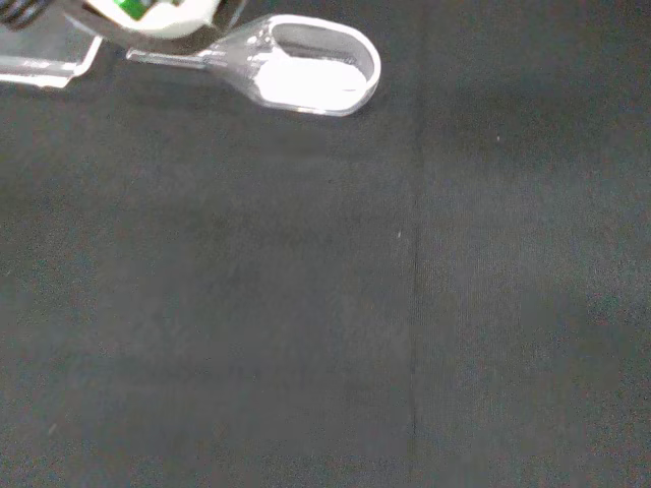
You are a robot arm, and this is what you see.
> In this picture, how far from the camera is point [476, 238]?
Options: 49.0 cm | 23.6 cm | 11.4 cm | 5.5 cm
23.6 cm
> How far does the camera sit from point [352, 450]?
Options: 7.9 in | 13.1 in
7.9 in
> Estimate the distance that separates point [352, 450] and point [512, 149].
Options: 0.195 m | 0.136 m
0.136 m
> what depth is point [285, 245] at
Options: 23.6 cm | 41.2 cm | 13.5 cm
23.6 cm
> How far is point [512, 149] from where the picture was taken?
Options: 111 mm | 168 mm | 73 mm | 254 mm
254 mm
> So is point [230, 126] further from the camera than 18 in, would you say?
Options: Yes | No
No
